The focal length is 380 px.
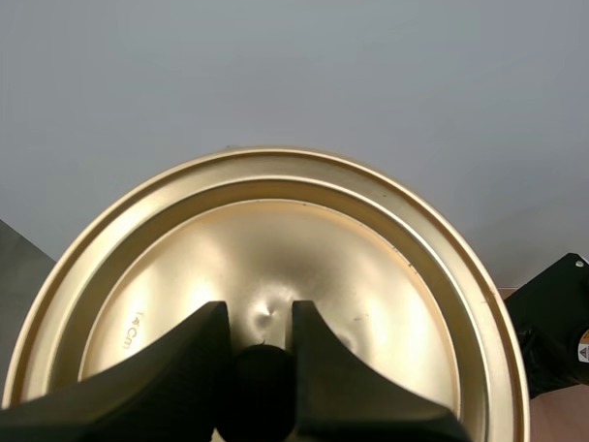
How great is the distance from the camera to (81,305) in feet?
0.45

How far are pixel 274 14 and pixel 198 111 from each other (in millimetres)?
108

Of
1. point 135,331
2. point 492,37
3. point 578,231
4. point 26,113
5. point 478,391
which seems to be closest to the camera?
point 478,391

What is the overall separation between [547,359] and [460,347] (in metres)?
0.29

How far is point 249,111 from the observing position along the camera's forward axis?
32.0 centimetres

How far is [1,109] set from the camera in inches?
12.90

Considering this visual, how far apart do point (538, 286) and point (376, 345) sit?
29.2 centimetres

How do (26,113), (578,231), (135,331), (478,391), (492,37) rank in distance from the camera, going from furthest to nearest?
(578,231) > (26,113) > (492,37) > (135,331) > (478,391)

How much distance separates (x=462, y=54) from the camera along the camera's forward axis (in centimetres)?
27.0

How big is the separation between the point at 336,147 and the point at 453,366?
24.7 cm

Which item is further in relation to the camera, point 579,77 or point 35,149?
point 35,149

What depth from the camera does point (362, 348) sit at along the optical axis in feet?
0.45

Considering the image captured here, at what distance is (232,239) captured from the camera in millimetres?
149

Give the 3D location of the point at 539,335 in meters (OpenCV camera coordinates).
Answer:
(0.223, 0.105, 0.336)

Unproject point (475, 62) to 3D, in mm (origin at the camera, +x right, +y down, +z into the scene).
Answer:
(133, -117, 273)

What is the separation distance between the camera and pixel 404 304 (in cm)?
13.8

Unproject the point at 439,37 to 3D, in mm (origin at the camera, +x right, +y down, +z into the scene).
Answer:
(101, -129, 260)

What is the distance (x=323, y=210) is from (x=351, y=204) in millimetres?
12

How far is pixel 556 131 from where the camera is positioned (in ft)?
1.04

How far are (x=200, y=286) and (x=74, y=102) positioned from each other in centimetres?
26.1

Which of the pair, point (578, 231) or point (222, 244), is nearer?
point (222, 244)

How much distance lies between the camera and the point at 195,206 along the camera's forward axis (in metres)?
0.15

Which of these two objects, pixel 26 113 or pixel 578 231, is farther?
pixel 578 231
